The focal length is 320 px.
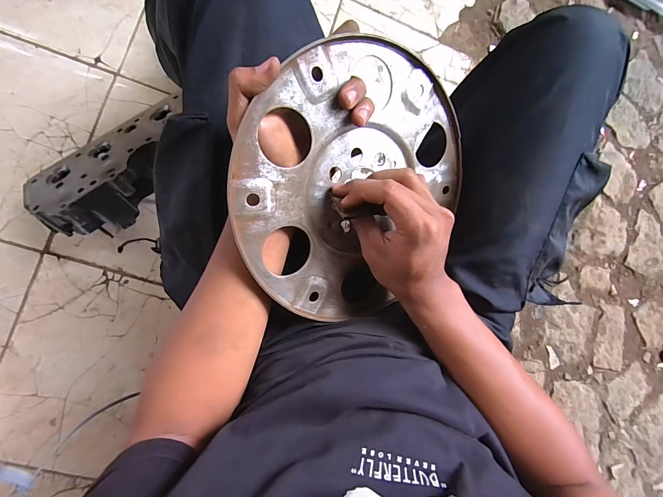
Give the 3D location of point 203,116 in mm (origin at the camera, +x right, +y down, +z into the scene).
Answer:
(-116, -119, 287)

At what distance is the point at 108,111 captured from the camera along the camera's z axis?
0.69m

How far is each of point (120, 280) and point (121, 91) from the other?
412 mm

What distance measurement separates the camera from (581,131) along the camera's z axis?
1.052 feet

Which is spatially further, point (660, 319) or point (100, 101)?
point (660, 319)

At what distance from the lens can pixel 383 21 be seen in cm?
80.7

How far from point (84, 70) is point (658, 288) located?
1.61m

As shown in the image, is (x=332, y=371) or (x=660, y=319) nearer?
(x=332, y=371)

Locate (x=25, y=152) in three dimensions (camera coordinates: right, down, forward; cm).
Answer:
(-62.2, -19.5, 64.8)

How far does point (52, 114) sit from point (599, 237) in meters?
1.38

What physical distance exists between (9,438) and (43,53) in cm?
77.8

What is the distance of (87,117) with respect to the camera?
67.6cm

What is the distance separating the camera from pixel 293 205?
0.28 metres

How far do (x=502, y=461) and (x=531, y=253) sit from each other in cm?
21.3

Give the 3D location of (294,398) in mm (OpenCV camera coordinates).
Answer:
(-32, 129, 274)

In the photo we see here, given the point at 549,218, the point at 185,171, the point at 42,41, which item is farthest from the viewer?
the point at 42,41

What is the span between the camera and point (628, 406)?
91.3 cm

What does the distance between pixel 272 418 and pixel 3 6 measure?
3.196 ft

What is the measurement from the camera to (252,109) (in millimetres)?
243

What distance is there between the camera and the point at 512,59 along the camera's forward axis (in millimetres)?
336

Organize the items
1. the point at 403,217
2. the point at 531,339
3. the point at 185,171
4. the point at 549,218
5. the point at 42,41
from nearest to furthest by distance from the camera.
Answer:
the point at 403,217, the point at 185,171, the point at 549,218, the point at 42,41, the point at 531,339

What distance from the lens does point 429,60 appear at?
0.84 metres

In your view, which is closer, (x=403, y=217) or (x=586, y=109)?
(x=403, y=217)
